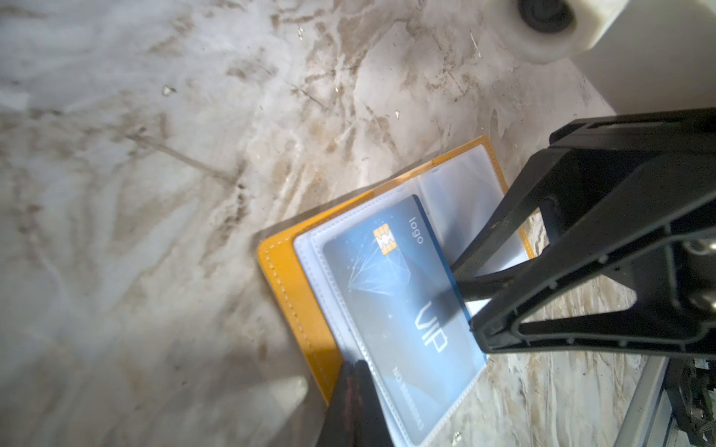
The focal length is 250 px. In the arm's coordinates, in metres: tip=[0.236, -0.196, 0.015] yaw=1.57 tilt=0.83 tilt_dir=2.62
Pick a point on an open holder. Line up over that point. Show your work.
Open holder: at (295, 294)
Where the gripper would land: (341, 376)
Offset right in the image ≈ -0.023 m
Offset up in the image ≈ 0.030 m
Image right, in the arm's axes = (cos(yaw), sin(yaw)) = (cos(1.57), sin(1.57)) = (0.001, 1.000)
Image up, in the arm's axes = (-sin(yaw), cos(yaw)) = (-1.000, 0.001)
Move = offset right × image right + offset up × image up = -0.023 × (0.001, 1.000) + 0.030 × (-1.000, 0.001) = (-0.030, -0.023) m
Target = tip + move = (0.236, -0.196) + (-0.030, -0.023) = (0.206, -0.219) m
Distance to move = √((-0.030)² + (-0.023)²) = 0.038 m
Lined up already (within 0.02 m)? 0.038 ≥ 0.02, so no
